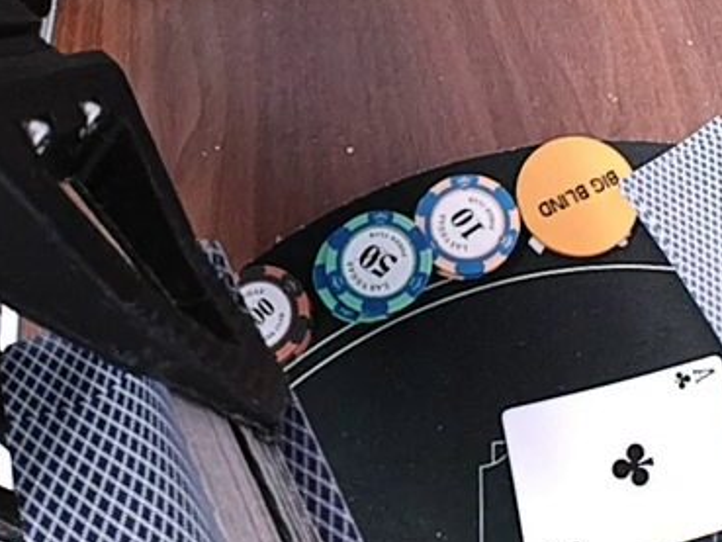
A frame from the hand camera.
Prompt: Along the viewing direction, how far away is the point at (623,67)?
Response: 26.3 centimetres

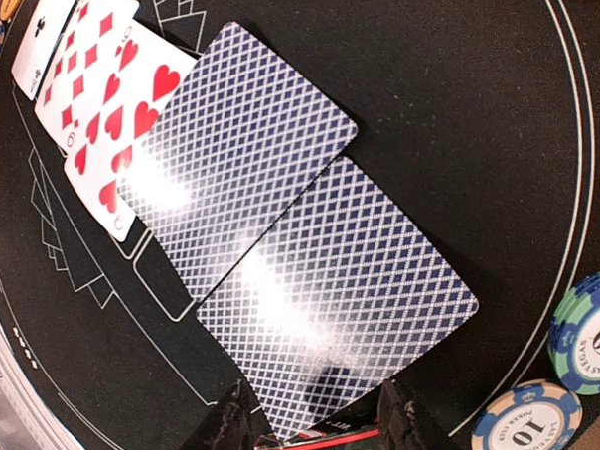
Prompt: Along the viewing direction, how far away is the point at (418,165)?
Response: 9.4 centimetres

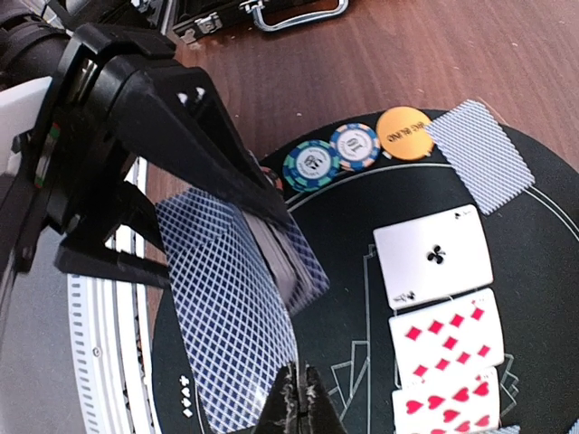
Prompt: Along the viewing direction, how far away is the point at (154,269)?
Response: 12.7 centimetres

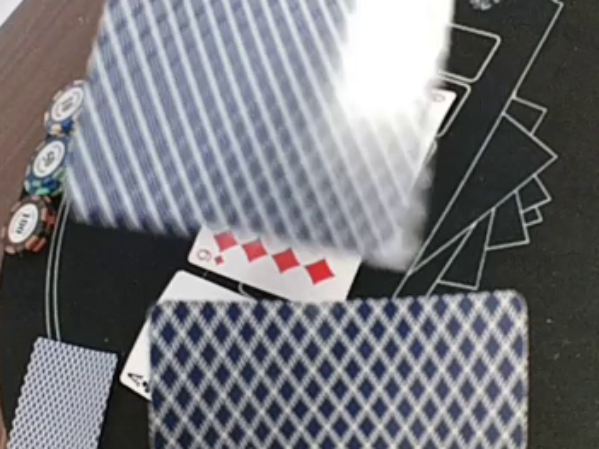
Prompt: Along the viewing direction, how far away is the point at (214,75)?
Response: 8.9 centimetres

